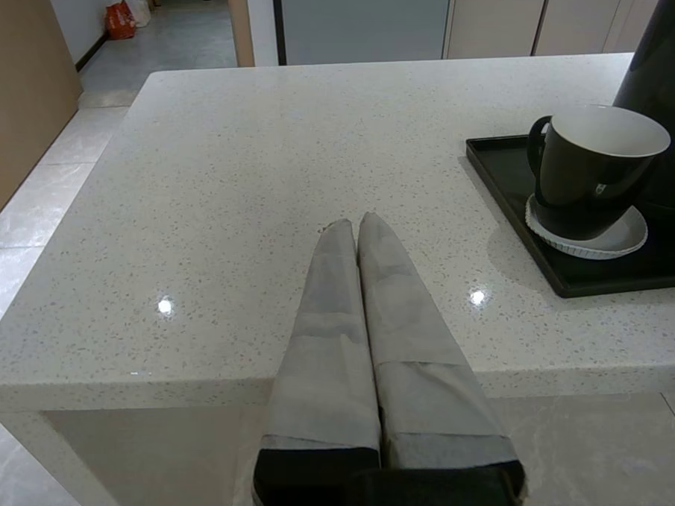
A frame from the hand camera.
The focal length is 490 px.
Question: Please give distance of the spot at pixel (286, 318) from the spot at pixel (87, 483).
A: 94.9 cm
B: 52.7 cm
C: 29.3 cm
D: 16.2 cm
Answer: C

Question: How far apart are the spot at pixel (44, 72) and the spot at pixel (579, 27) in real space, point to point?
A: 546.8 cm
B: 281.1 cm
Answer: B

Question: I want to know how far the spot at pixel (44, 72) is from the camera.
A: 135.6 cm
B: 275.2 cm
Answer: B

Question: Tell me the distance from the camera to the spot at pixel (665, 136).
A: 145.1 cm
B: 41.3 cm
C: 62.8 cm
D: 95.4 cm
Answer: B

Question: Quick check: how far is the spot at pixel (541, 12) from the spot at pixel (619, 319)?
A: 102.5 cm
B: 849.5 cm
C: 207.4 cm
D: 419.8 cm
Answer: C

